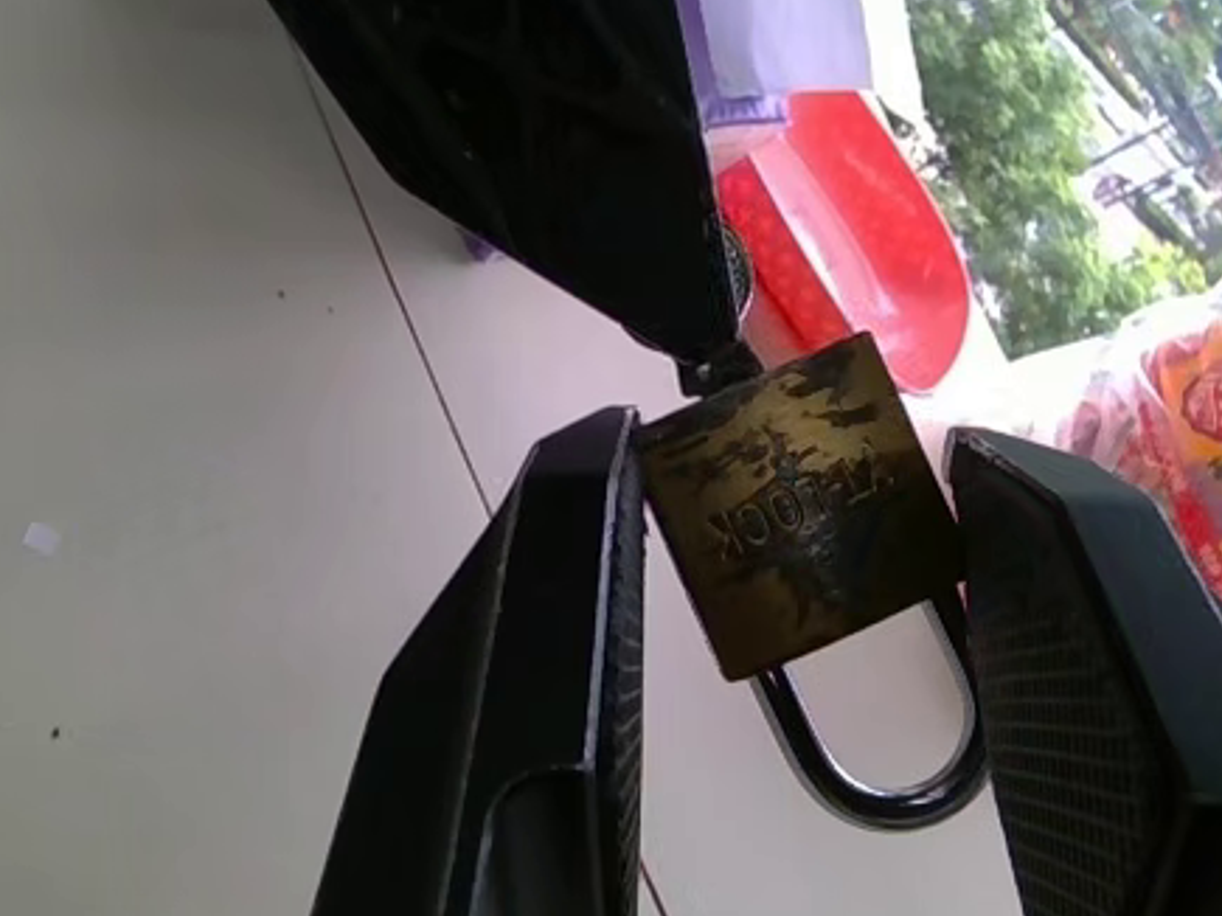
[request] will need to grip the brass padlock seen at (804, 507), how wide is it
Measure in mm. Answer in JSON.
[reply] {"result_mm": 24}
